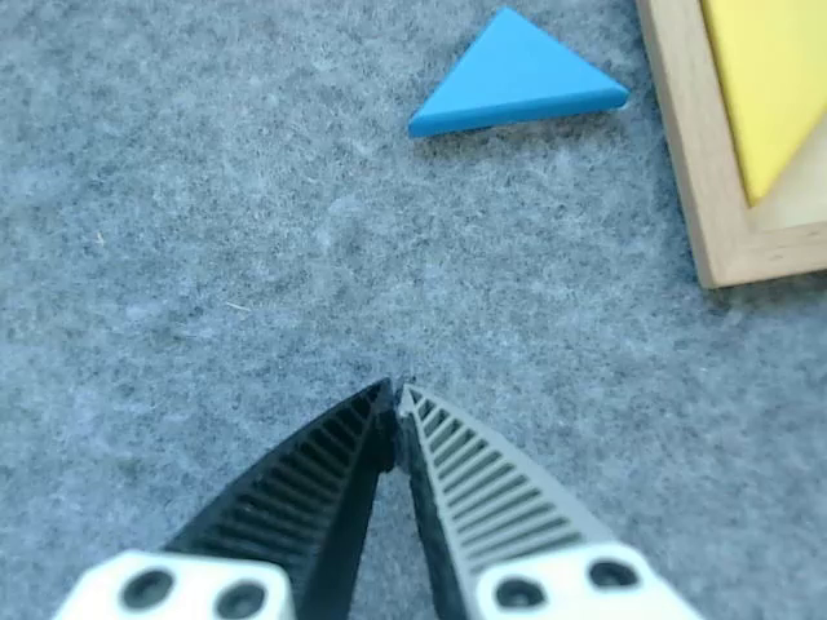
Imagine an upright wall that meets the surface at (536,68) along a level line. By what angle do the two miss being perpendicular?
2°
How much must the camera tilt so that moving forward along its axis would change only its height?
8°
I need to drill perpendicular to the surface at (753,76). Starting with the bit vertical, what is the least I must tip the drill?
1°
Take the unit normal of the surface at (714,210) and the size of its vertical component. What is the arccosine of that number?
1°
